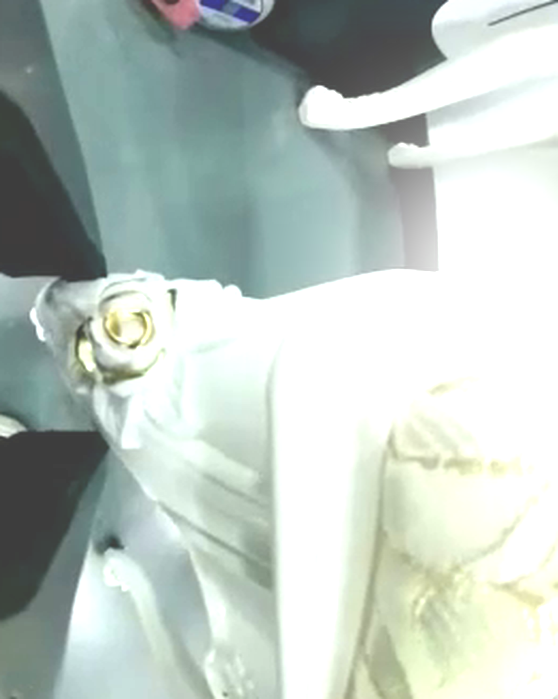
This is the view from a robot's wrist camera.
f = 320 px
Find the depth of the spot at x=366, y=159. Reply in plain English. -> It's about 609 mm away.
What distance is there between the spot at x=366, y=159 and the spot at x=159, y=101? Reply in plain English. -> Around 435 mm.
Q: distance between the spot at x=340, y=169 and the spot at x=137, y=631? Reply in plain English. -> approx 926 mm
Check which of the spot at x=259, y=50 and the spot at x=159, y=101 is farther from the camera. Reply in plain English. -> The spot at x=259, y=50, I'd say.
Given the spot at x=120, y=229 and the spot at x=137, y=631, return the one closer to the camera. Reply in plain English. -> The spot at x=120, y=229 is nearer.
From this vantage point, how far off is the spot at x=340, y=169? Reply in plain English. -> The depth is 572 mm.
